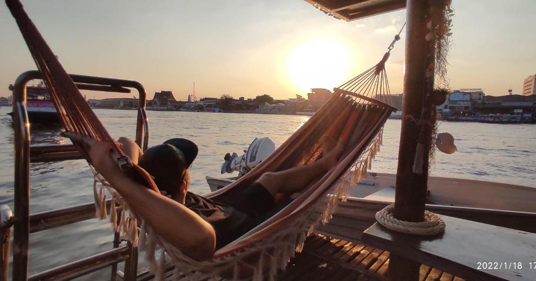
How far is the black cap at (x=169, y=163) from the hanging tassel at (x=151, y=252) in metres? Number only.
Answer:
0.36
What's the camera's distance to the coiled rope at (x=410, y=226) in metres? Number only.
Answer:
1.46
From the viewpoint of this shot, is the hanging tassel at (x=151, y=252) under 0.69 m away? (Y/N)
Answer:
N
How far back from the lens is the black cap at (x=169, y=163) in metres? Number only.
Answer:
1.48
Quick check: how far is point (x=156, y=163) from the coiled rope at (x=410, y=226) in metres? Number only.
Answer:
1.07
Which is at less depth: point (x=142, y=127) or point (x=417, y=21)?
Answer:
point (x=417, y=21)
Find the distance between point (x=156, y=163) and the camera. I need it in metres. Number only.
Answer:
1.47
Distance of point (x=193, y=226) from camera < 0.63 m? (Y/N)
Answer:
N
